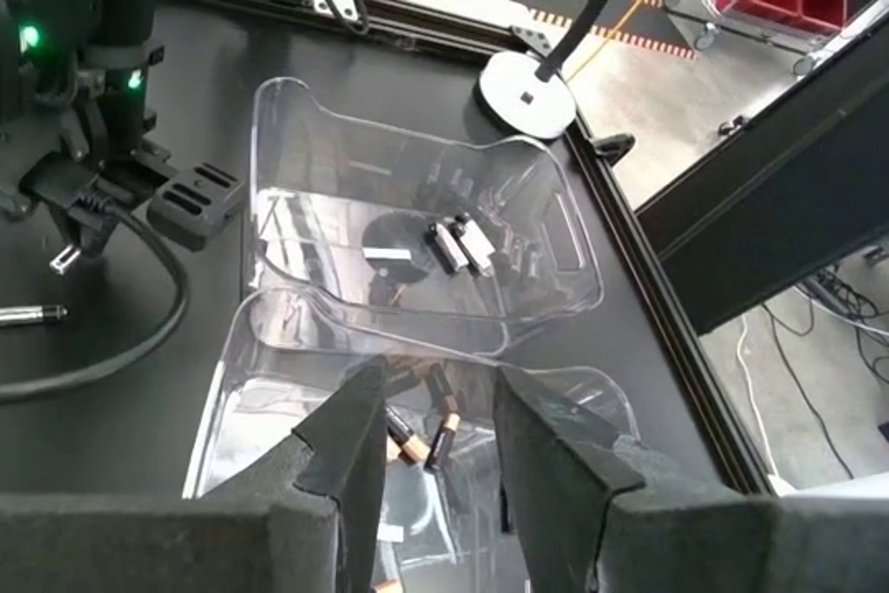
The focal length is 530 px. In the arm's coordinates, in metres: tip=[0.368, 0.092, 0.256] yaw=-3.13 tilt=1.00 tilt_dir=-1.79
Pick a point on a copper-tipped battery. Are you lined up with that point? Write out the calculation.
Copper-tipped battery: at (446, 434)
Spot straight below the gripper: (256, 565)
Gap right in the image ≈ 0.119 m
Gap up in the image ≈ 0.088 m
Image right, in the arm's axes = (cos(yaw), sin(yaw)) = (cos(-3.13), sin(-3.13)) = (-1.000, -0.012)
Image up, in the arm's axes = (-sin(yaw), cos(yaw)) = (0.012, -1.000)
Move = gap right × image right + gap up × image up = 0.119 × (-1.000, -0.012) + 0.088 × (0.012, -1.000) = (-0.118, -0.089) m
Goal = tip + move = (0.368, 0.092) + (-0.118, -0.089) = (0.250, 0.003) m
Distance to move = √((-0.118)² + (-0.089)²) = 0.148 m
Lined up (within 0.02 m)? 0.148 ≥ 0.02, so no
